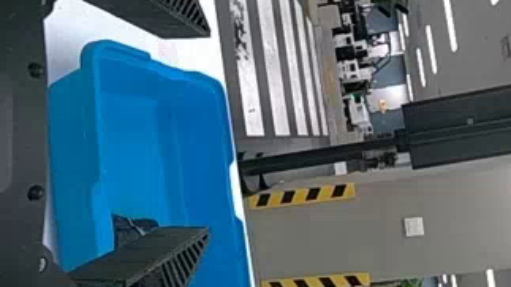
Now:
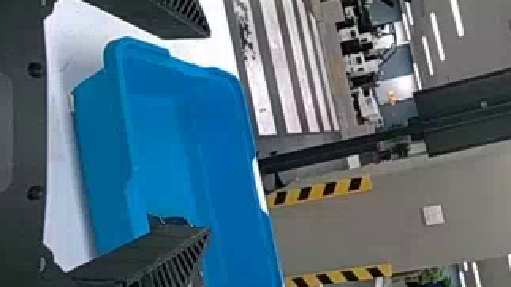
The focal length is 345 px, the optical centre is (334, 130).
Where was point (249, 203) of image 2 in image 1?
[223, 208]
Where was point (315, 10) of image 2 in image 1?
[312, 14]
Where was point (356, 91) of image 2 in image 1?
[348, 97]
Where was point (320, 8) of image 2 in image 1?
[317, 13]
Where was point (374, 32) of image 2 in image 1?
[369, 40]
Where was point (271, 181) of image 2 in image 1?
[255, 182]
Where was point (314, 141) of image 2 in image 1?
[301, 145]
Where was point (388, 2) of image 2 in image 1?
[385, 12]
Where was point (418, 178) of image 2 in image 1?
[401, 189]
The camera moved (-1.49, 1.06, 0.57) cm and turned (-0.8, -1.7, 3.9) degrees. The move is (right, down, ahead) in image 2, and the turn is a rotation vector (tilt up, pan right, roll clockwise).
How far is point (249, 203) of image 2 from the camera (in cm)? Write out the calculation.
Match in image 1: (223, 208)
Lens distortion: small
Corrected for the turn = (223, 208) rotated by (0.8, 1.7, -3.9) degrees = (240, 209)
Shift in x = 240 - 249 = -9 px, too small to triangulate
Estimated depth: about 48.2 cm
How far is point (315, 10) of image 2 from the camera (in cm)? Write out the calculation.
Match in image 1: (312, 14)
Lens distortion: small
Corrected for the turn = (312, 14) rotated by (0.8, 1.7, -3.9) degrees = (314, 10)
Shift in x = 314 - 315 = -1 px, too small to triangulate
Estimated depth: about 673.7 cm
